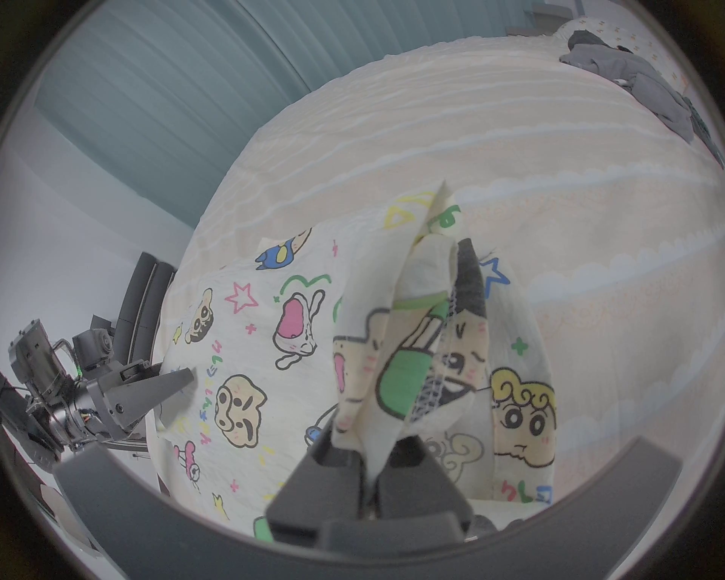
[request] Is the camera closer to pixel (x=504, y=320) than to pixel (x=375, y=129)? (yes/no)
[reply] yes
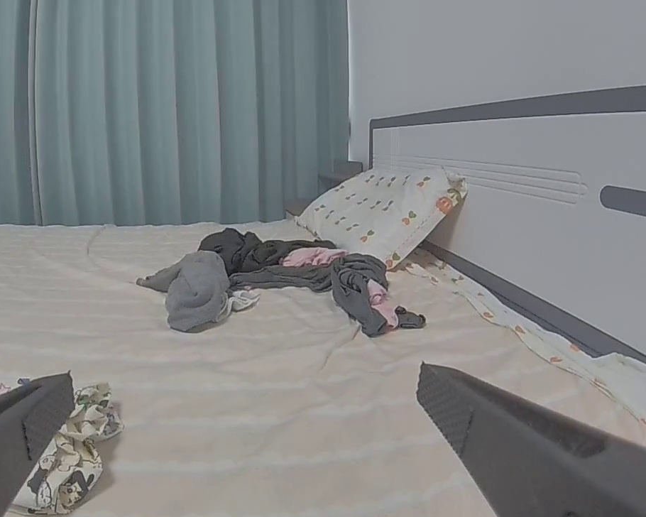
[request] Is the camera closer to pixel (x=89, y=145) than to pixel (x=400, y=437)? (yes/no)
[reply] no
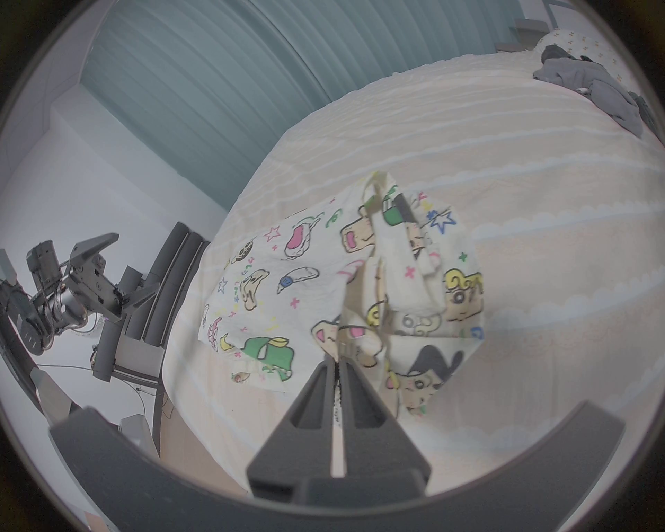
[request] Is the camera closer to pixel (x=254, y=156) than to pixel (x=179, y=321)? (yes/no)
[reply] no
